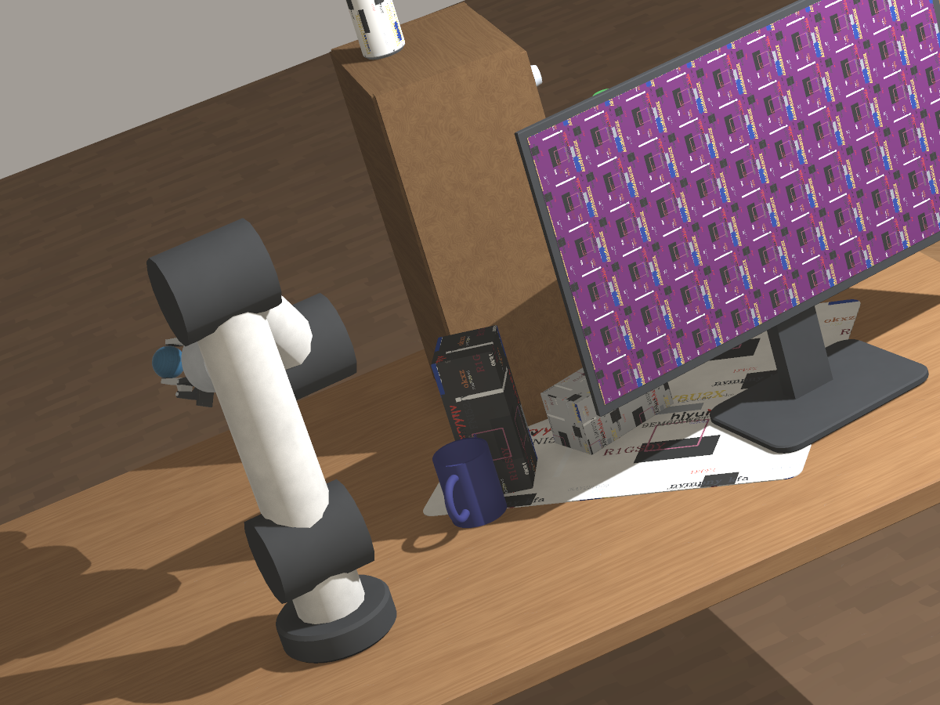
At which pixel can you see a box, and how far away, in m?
(486, 402), 2.951 m

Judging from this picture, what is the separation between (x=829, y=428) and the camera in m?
2.90

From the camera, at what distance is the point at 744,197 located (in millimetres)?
2874

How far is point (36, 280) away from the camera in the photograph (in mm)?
6513

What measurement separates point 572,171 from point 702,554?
432 mm

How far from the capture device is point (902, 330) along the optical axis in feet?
10.16

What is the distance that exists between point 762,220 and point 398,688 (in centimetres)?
67.5

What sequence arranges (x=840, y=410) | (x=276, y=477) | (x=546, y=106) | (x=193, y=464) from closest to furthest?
(x=276, y=477) < (x=840, y=410) < (x=193, y=464) < (x=546, y=106)

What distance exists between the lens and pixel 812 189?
2916 millimetres

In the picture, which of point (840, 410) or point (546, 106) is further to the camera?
point (546, 106)

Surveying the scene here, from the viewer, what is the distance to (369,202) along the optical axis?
20.791ft

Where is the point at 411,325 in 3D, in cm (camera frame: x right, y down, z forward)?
(-12.6, -5.8, 555.7)

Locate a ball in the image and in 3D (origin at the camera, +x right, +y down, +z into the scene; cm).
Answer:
[168,362], at (-35.8, 1.2, 306.1)

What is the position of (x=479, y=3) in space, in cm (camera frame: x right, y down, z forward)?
(2.9, -103.3, 763.2)

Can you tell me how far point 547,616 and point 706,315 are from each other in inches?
15.96

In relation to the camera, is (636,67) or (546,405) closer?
(546,405)

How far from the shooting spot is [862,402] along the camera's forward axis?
293.4cm

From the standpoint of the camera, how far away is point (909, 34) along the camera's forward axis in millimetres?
2930

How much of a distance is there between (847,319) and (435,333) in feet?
1.66
